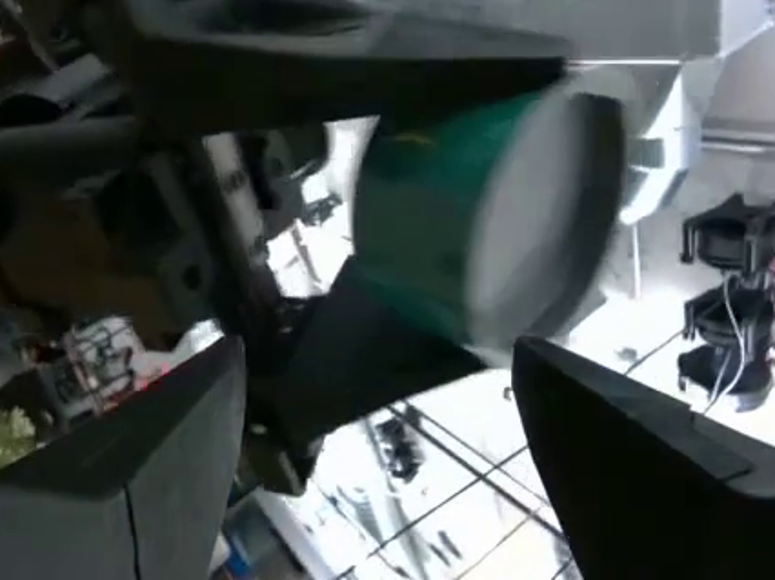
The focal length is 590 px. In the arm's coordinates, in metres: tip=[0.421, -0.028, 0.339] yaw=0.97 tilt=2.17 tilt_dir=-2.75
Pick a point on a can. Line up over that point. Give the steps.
Can: pixel (483, 217)
Spot straight below the gripper: (388, 358)
Error right in the image ~ -0.006 m (measured parallel to the ground, though from here the point appears right of the landing spot)
Error up in the image ~ -0.015 m (measured parallel to the ground, though from here the point appears above the landing spot)
Image right, in the arm's axes = (cos(yaw), sin(yaw)) = (cos(0.97), sin(0.97)) = (0.565, 0.825)
Image up, in the arm's axes = (-sin(yaw), cos(yaw)) = (-0.825, 0.565)
Move = error right * image right + error up * image up = -0.006 * (0.565, 0.825) + (-0.015) * (-0.825, 0.565) = (0.009, -0.013) m
New position = tip + move = (0.421, -0.028) + (0.009, -0.013) = (0.430, -0.041) m
Distance to move = sqrt(0.009**2 + (-0.013)**2) = 0.016 m
Lined up before the move (within 0.02 m)? 0.016 < 0.02, so yes
